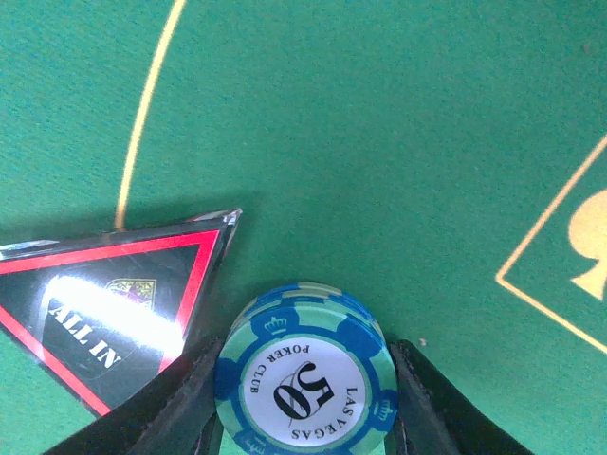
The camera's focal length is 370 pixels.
- How far off is point (83, 54) from whoever took this picture? Round it. Spell it out.
- Eight centimetres.
- How far are point (378, 112) and point (277, 316) from each other? Round it. Spell it out.
- Five centimetres.
- does point (378, 112) exceed 3.3 centimetres in distance from the camera
True or false?
- True.
- What distance is point (171, 301) from the camera at? Round it. Spell it out.
- Nine centimetres.
- Where along the depth axis is point (277, 316), counting from the camera? Round it. Spell it out.
- Eight centimetres.
- What is the depth value of point (181, 42)? Round it. Spell it out.
- Eight centimetres.
